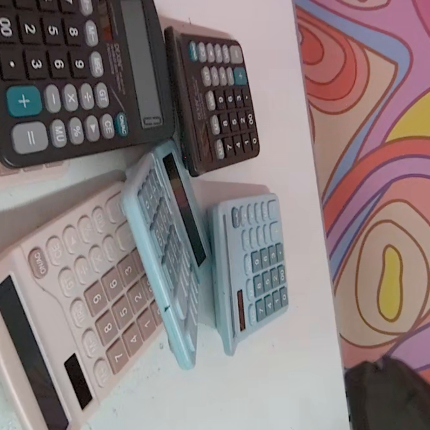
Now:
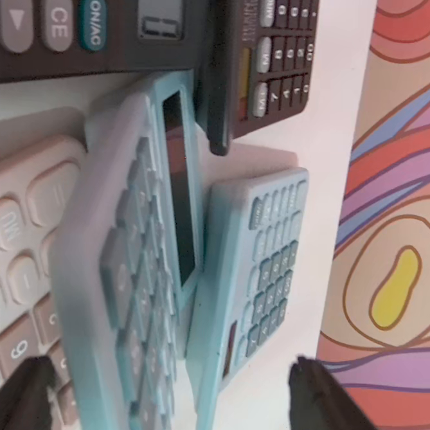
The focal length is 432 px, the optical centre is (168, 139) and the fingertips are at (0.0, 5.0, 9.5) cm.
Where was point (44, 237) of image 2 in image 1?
[116, 228]
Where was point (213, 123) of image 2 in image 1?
[190, 163]
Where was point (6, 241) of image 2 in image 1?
[100, 227]
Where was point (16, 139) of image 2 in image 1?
[97, 185]
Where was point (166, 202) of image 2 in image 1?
[176, 212]
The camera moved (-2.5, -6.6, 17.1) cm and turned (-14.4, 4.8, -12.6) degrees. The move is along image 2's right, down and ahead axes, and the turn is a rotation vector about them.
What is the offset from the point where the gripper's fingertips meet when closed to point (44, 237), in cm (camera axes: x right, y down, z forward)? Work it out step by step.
Same point in image 1: (116, 228)
Lens distortion: small
With the camera's turn undone = (116, 228) rotated by (14.4, -4.8, 12.6) degrees = (74, 102)
Disparity in y = 102 − 237 = -135 px
Pixels from centre = 102 − 139 = -37 px
Depth = (focal length × move down − pixels from centre × move ahead) / disparity = (432 × (-6.6) − (-37) × 17.1) / (-135) = (-2851.2 − (-632.7)) / (-135) = -2218.5 / (-135) = 16.4 cm
Right of the camera ≈ -4.7 cm
Down from the camera ≈ 3.5 cm
From the fingertips = (right, down, depth) − fingertips = (-4.7, 3.5, 16.4) − (0.0, 5.0, 9.5) = (-4.7, -1.5, 6.9) cm
Between the fingers? no
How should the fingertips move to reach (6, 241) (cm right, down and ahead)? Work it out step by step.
Same point in image 1: (100, 227)
Lens distortion: small
With the camera's turn undone = (100, 227) rotated by (14.4, -4.8, 12.6) degrees = (58, 98)
Disparity in y = 98 − 241 = -143 px
Pixels from centre = 98 − 139 = -41 px
Depth = (focal length × move down − pixels from centre × move ahead) / disparity = (432 × (-6.6) − (-41) × 17.1) / (-143) = (-2851.2 − (-701.1)) / (-143) = -2150.1 / (-143) = 15.0 cm
Right of the camera ≈ -5.6 cm
Down from the camera ≈ 3.3 cm
From the fingertips = (right, down, depth) − fingertips = (-5.6, 3.3, 15.0) − (0.0, 5.0, 9.5) = (-5.6, -1.7, 5.5) cm
Between the fingers? no
